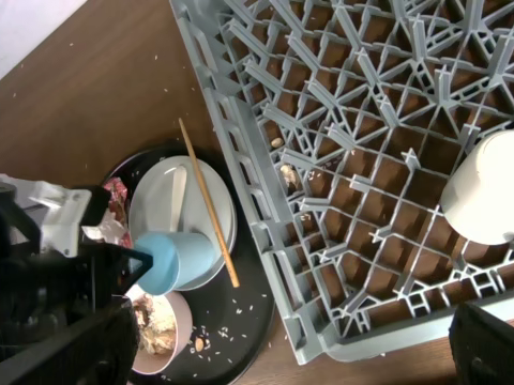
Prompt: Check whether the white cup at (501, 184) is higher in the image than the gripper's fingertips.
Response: Yes.

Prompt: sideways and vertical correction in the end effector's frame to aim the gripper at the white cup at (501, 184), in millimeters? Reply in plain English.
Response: To line the gripper up with the white cup at (501, 184) in its own frame, it should move 156mm to the right and 30mm down.

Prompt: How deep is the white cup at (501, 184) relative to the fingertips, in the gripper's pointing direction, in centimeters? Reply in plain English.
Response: Along where the gripper points, the separation between its tips and the white cup at (501, 184) is 16.4cm.

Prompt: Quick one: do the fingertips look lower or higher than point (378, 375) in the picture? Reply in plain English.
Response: In the picture, the fingertips appear higher than point (378, 375).

